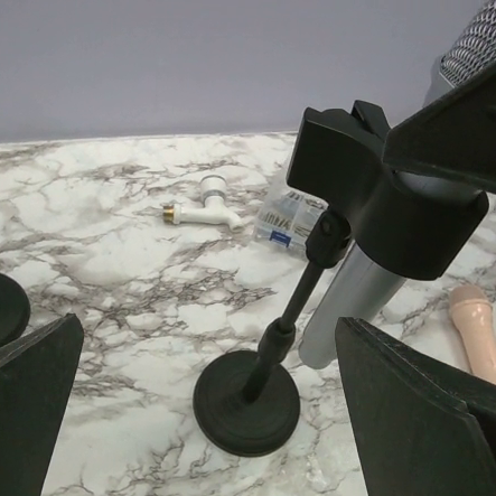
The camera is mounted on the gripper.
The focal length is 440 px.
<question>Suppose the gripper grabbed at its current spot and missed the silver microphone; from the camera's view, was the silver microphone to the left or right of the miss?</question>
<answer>right</answer>
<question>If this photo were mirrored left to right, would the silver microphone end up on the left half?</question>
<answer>yes</answer>
